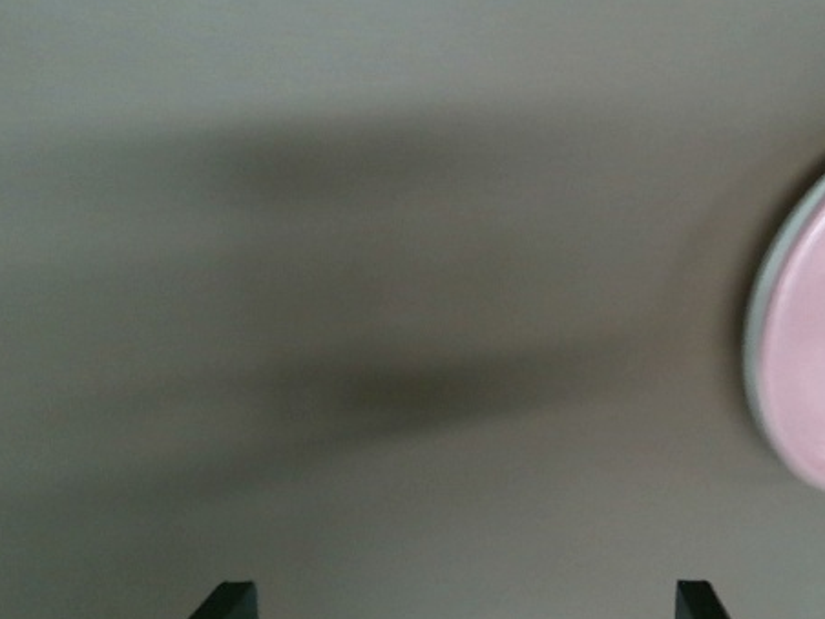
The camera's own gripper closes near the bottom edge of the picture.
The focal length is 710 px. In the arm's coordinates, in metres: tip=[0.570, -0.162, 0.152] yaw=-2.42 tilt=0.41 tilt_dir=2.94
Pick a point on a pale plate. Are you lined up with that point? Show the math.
Pale plate: at (762, 324)
Spot straight below the gripper: (393, 336)
Error right in the picture ~ 0.166 m
Error up in the picture ~ -0.008 m
Picture right, in the arm's axes = (cos(yaw), sin(yaw)) = (cos(-2.42), sin(-2.42)) = (-0.751, -0.661)
Picture up, in the arm's axes = (-sin(yaw), cos(yaw)) = (0.661, -0.751)
Move = error right * picture right + error up * picture up = 0.166 * (-0.751, -0.661) + (-0.008) * (0.661, -0.751) = (-0.130, -0.104) m
New position = tip + move = (0.570, -0.162) + (-0.130, -0.104) = (0.440, -0.266) m
Distance to move = sqrt((-0.130)**2 + (-0.104)**2) = 0.166 m
Lined up (within 0.02 m)? 0.166 >= 0.02, so no
